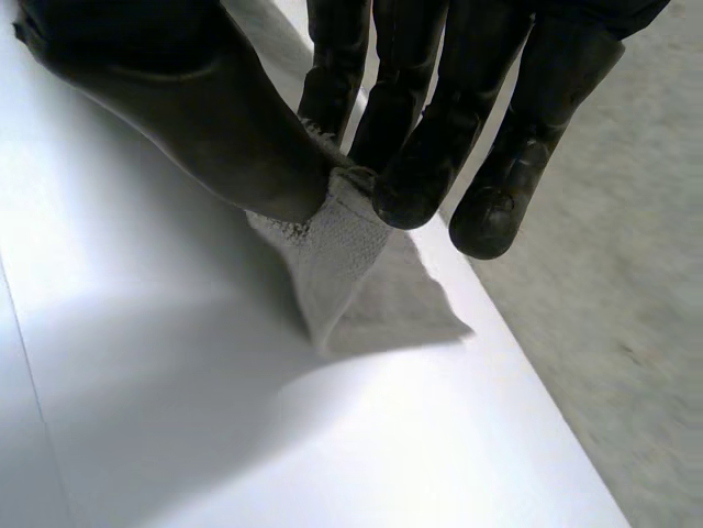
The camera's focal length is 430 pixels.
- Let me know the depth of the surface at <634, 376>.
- 20 inches.
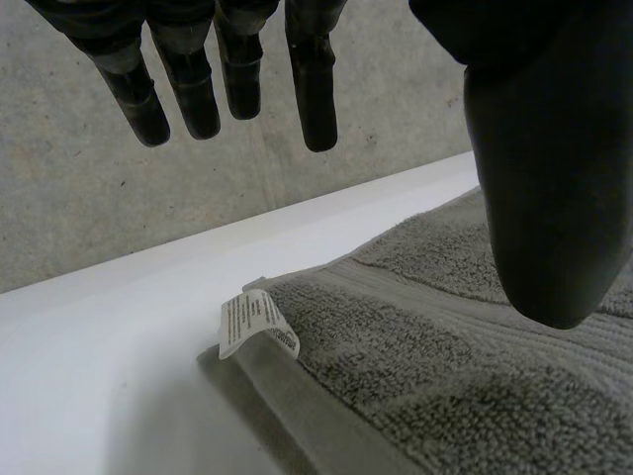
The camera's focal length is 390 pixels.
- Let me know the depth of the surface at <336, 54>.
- 26 inches.
